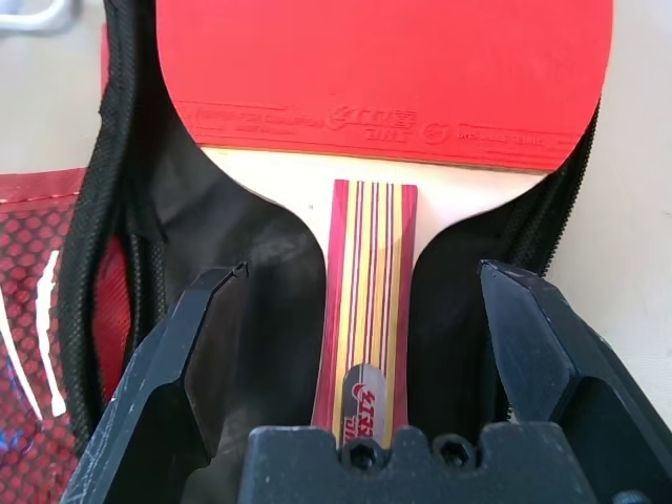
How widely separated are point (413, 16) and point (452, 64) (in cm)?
1.7

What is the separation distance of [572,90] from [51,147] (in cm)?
17.1

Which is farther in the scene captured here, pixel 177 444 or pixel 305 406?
pixel 305 406

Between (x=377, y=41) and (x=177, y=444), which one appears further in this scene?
(x=377, y=41)

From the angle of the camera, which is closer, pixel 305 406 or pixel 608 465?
pixel 608 465

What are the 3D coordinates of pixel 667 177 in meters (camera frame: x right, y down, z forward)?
(0.118, -0.026, 0.143)

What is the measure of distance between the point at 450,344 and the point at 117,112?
0.416 feet

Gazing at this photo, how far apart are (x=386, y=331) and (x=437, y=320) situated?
26 mm

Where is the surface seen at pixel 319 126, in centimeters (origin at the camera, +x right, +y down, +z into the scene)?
(-0.3, -3.5, 11.7)

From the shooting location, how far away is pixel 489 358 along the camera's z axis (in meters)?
0.124

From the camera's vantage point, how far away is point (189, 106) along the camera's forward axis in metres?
0.116

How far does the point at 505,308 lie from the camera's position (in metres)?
0.106

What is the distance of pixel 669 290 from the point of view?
13.5 cm

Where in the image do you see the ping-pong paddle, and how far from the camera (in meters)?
[382, 125], 0.117 meters

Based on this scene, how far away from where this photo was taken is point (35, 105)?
14.8 cm

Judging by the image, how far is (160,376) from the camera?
7.6cm

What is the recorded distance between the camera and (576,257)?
138 mm

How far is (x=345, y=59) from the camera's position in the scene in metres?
0.116
